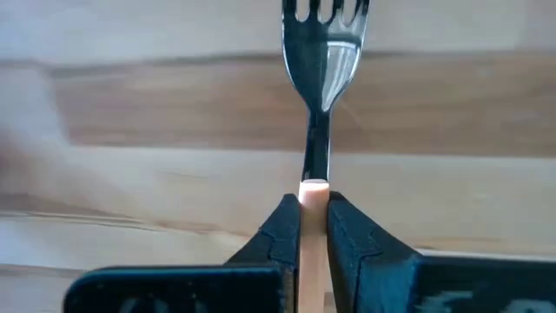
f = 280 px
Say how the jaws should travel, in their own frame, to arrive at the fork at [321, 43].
right by 0.3 cm, up by 5.8 cm and forward by 1.1 cm
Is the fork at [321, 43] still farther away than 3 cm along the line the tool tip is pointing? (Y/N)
N
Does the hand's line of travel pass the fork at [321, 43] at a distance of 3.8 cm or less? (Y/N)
N
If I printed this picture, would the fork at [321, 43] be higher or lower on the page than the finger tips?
higher
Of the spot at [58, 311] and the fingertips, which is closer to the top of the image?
the fingertips
